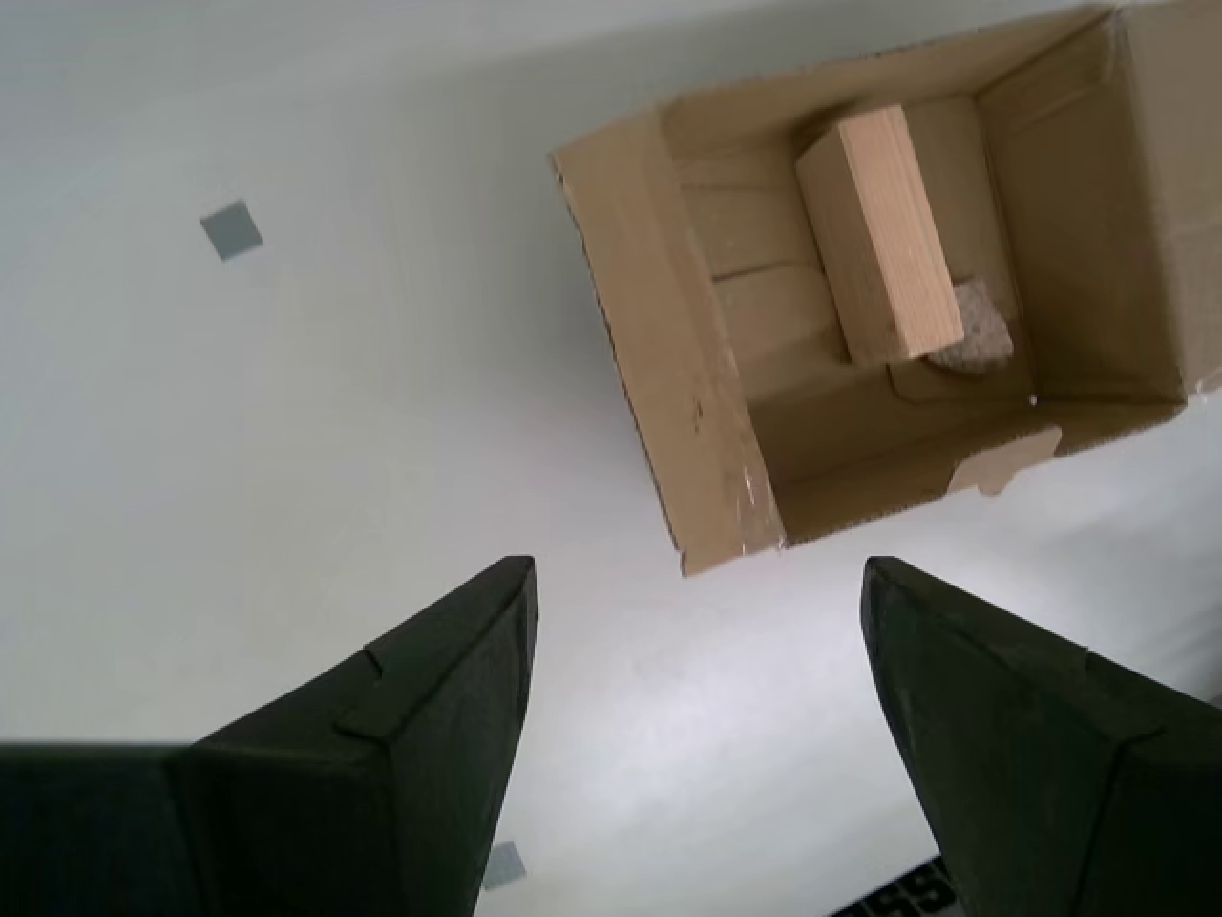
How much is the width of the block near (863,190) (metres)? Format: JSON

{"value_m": 0.062}

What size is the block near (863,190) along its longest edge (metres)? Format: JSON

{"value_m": 0.123}

